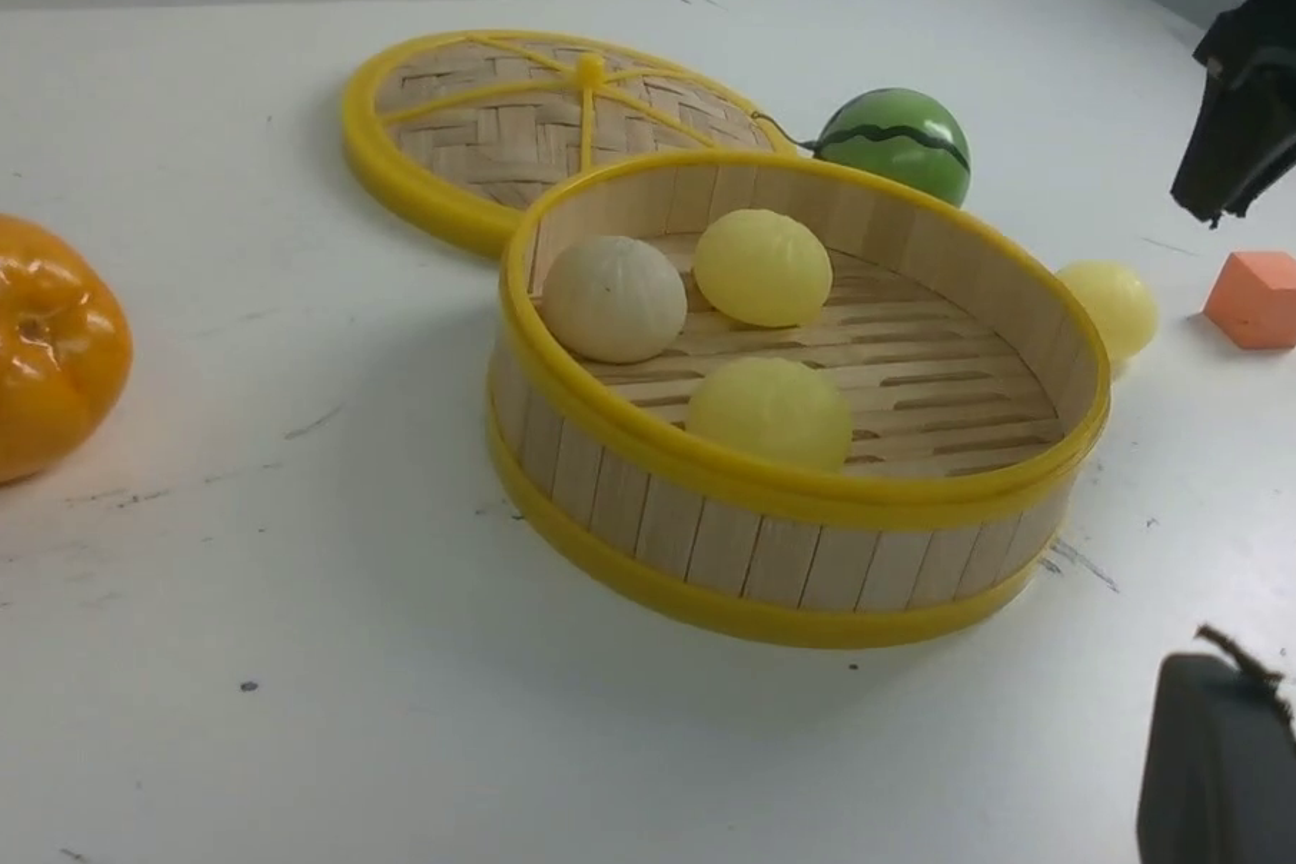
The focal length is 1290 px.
Suppose the woven lid located at (509,109) gets towed away from the orange cube located at (1266,291). Which side of the woven lid located at (509,109) is at the back, left or right? Right
Suppose the woven lid located at (509,109) slid a tiny bit right within the picture. Would its on-screen distance from the orange cube located at (1266,291) grow? No
If the camera pans left, will the steamer basket located at (871,555) drift toward the middle of the frame? No
